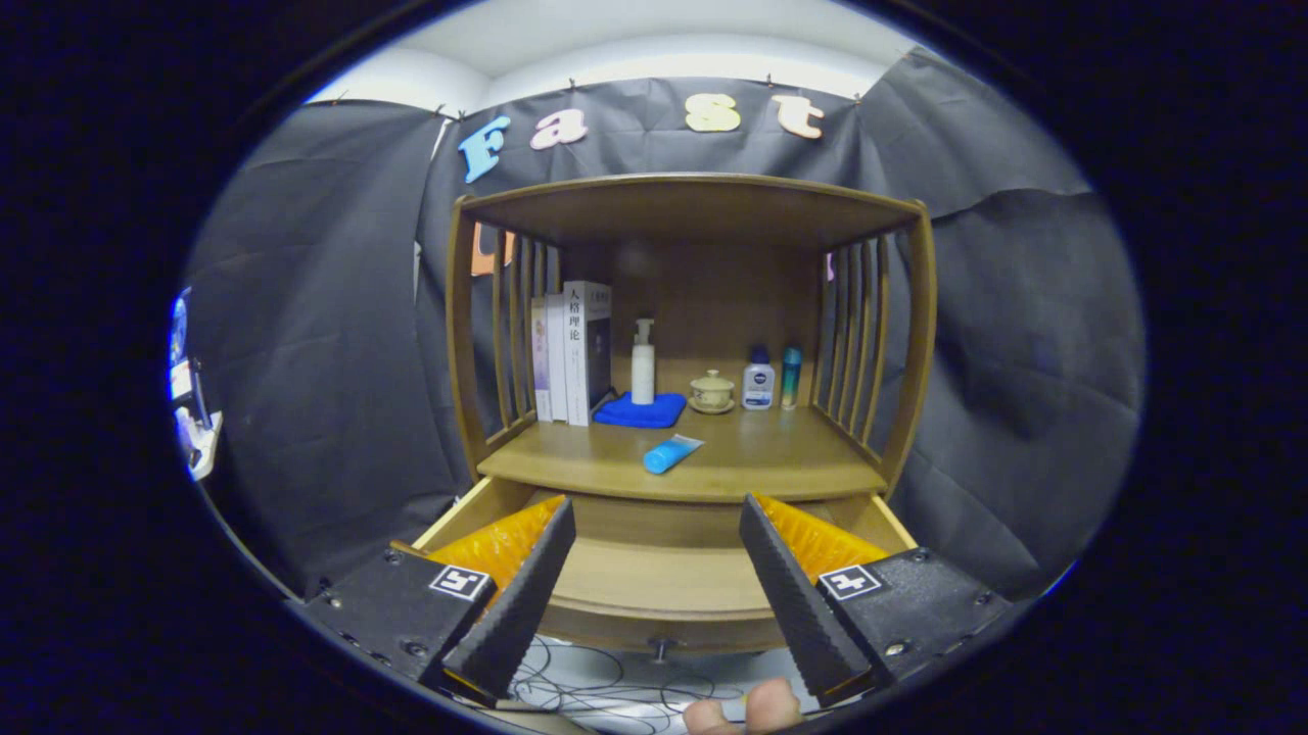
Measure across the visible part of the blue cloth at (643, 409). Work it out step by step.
True size ≈ 13.9 cm
Edge pixels: (600, 408), (681, 411)
Size in the image = sqrt((681 - 600)^2 + (411 - 408)^2) = 81 px
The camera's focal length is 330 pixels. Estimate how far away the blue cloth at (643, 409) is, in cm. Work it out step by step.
Distance = focal length * true size / size in the image = 330 * 13.9 / 81 = 56.6 cm
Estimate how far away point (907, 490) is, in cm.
70.1
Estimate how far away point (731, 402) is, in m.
0.617
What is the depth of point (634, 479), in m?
0.364
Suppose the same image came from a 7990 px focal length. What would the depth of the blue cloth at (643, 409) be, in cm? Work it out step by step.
Distance = focal length * true size / size in the image = 7990 * 13.9 / 81 = 1371.1 cm
